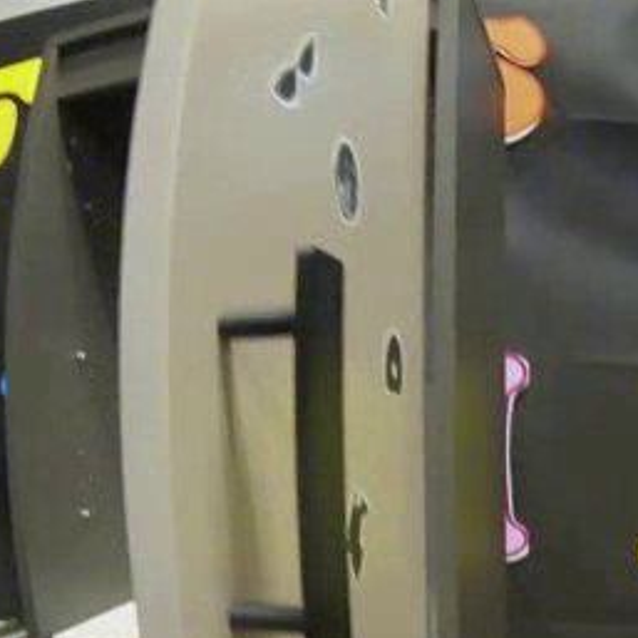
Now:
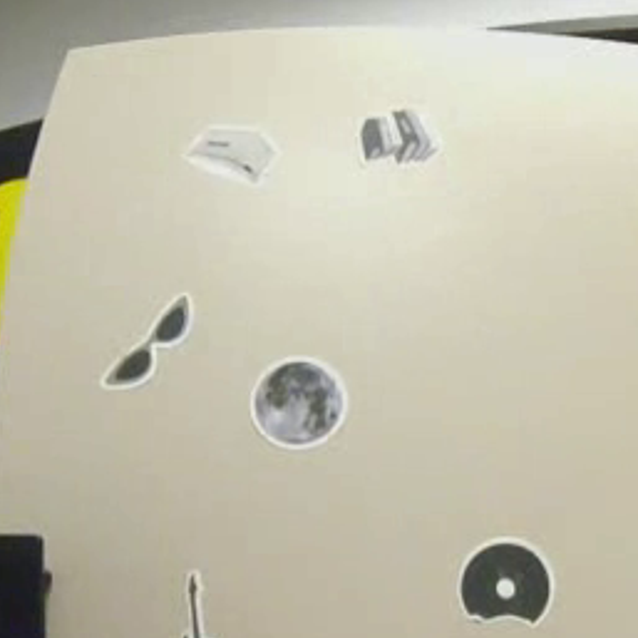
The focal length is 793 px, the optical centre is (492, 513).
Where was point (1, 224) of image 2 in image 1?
out of view
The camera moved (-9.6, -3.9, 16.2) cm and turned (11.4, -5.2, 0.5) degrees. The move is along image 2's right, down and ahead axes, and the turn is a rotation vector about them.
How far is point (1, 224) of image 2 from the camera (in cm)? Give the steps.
Match in image 1: out of view, so can't triangulate
Depth by eye: about 97.5 cm
